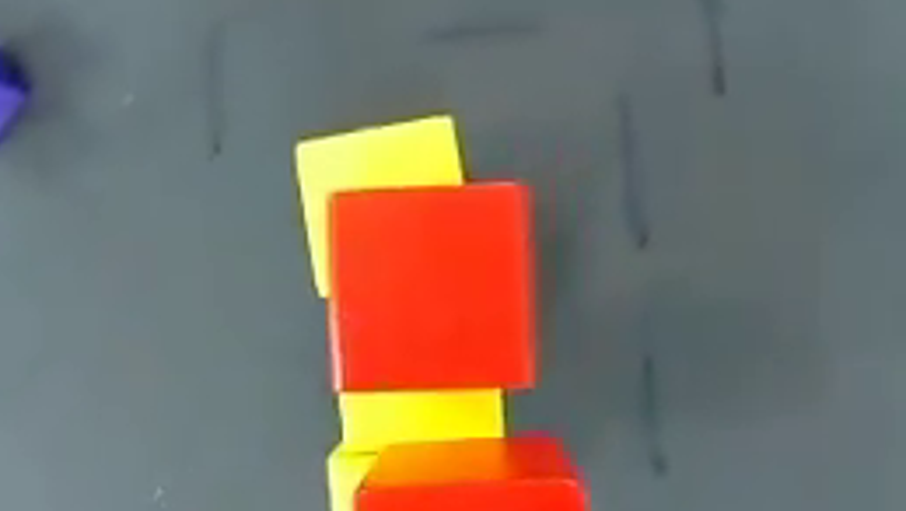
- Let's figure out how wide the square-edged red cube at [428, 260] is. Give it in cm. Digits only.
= 3.0
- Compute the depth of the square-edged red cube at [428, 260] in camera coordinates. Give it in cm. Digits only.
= 10.6
